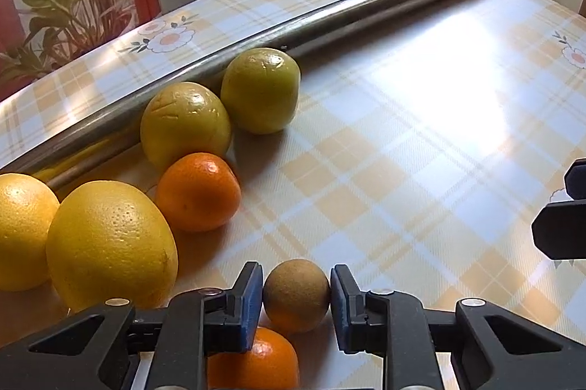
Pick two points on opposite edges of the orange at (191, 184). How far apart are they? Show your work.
Real span ≈ 3.4 cm
Endpoints: (176, 161), (219, 226)
Span in pixels = √((219 − 176)² + (226 − 161)²) = 78 px
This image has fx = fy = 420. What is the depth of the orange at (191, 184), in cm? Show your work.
Distance = focal length × real span ÷ span in pixels = 420 × 3.4 ÷ 78 = 18.3 cm
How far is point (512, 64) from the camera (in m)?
0.27
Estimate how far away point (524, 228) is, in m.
0.18
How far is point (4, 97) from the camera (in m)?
0.56
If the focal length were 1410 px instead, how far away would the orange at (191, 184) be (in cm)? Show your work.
Distance = focal length × real span ÷ span in pixels = 1410 × 3.4 ÷ 78 = 61.5 cm
